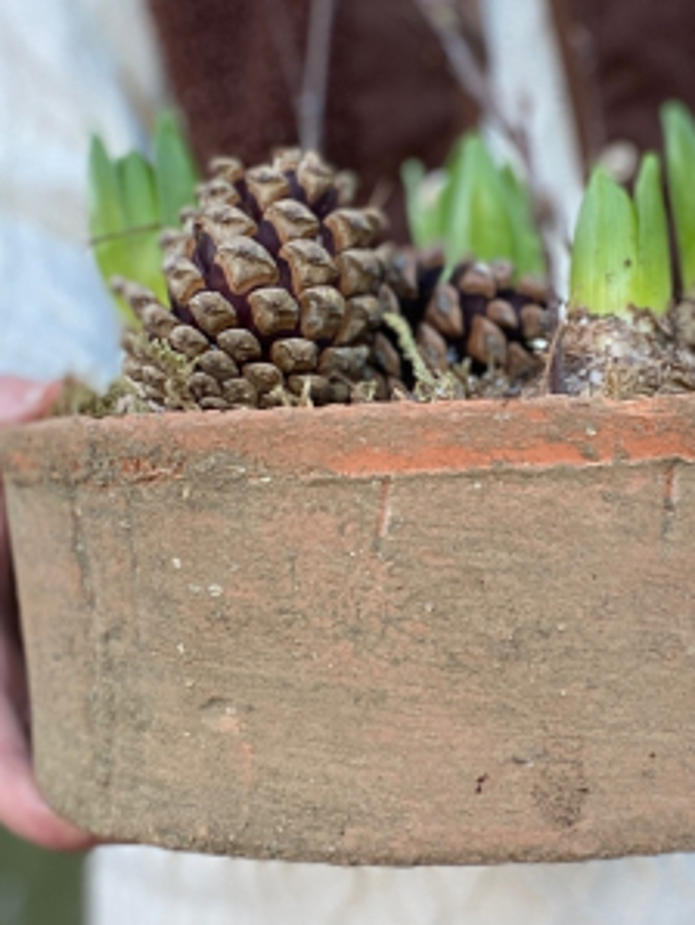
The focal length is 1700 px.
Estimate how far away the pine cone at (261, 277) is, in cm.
67.4
